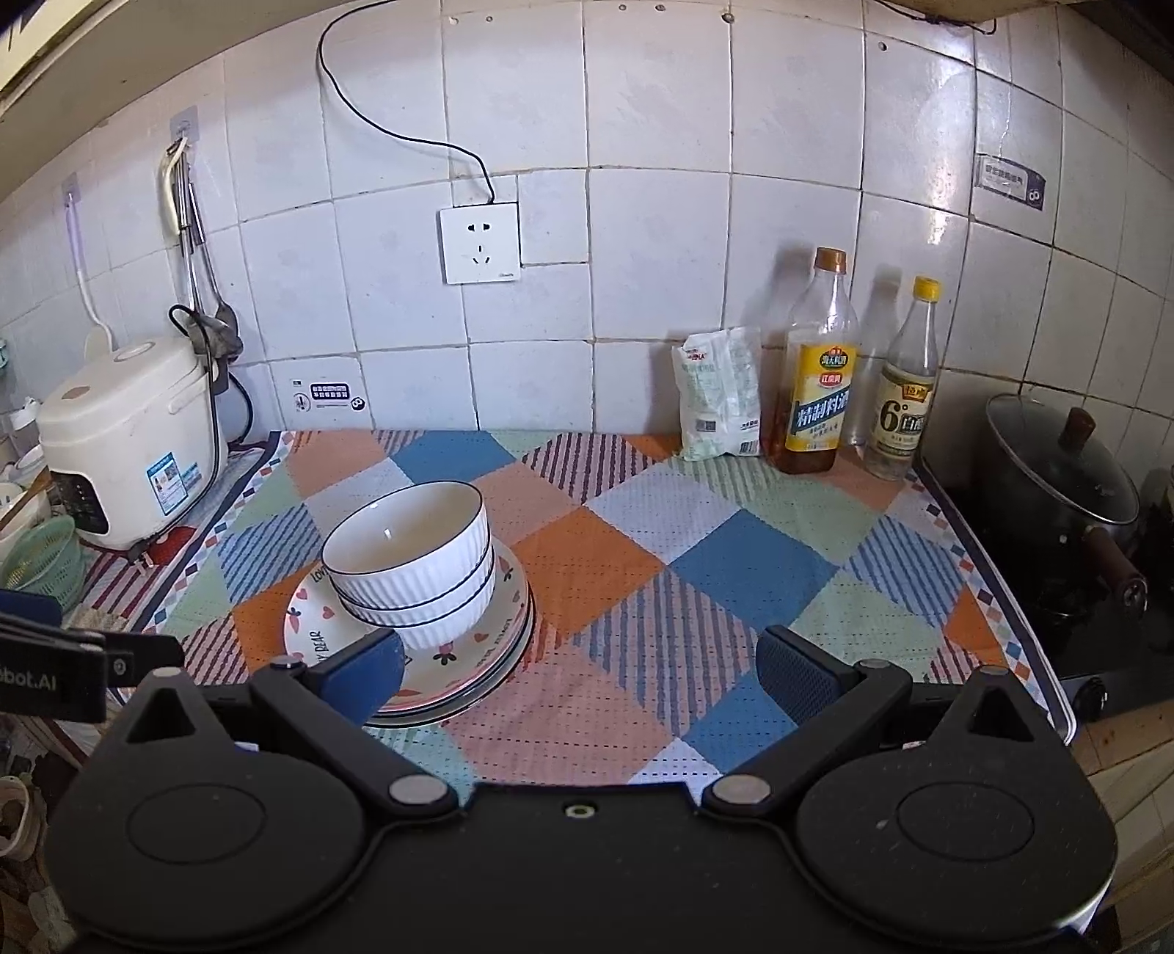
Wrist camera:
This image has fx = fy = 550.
If the white packet near (715, 365) and the socket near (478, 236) were packed in a box in reverse order from how the photo shows them, which side would the socket be on, left or right? Return JSON.
=> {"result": "right"}
If the left and right halves of the photo were swapped, would the vinegar bottle near (821, 329) end up in the left half? Return JSON.
=> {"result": "yes"}
Consider two statements: the white packet near (715, 365) is to the right of the socket, and the white packet near (715, 365) is to the left of the socket. Which statement fails, the first claim or the second claim? Return JSON.
=> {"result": "the second claim"}
Suppose I mirror this picture across its vertical axis. Would the vinegar bottle near (821, 329) then appear on the left or right? Return JSON.
=> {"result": "left"}
